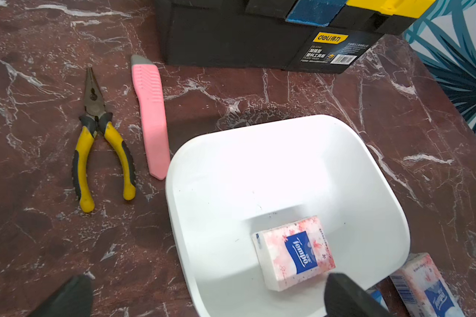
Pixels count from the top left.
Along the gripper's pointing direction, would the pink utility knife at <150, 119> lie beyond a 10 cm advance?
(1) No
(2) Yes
(2)
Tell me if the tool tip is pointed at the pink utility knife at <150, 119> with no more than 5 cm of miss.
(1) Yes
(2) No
(2)
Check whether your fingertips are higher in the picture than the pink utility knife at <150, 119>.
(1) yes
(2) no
(2)
